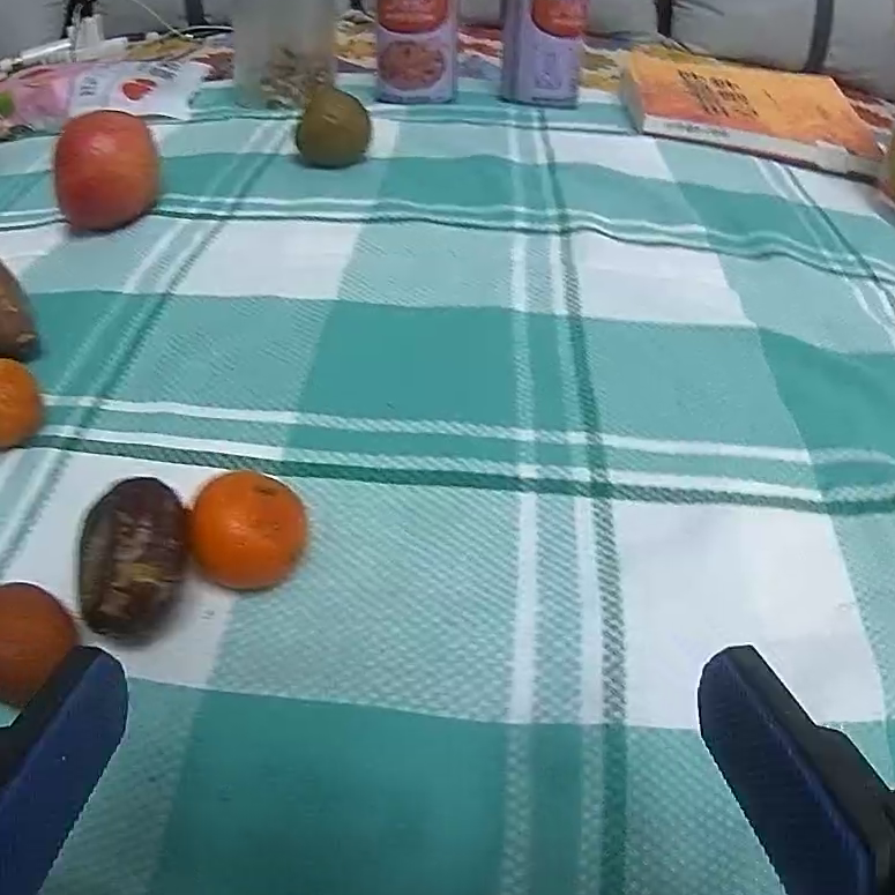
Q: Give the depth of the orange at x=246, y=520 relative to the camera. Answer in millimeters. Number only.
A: 176
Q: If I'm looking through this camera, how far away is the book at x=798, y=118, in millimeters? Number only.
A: 455
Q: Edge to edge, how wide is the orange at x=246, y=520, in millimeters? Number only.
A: 30
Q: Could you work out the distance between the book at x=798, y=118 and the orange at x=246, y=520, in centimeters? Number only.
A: 52.6
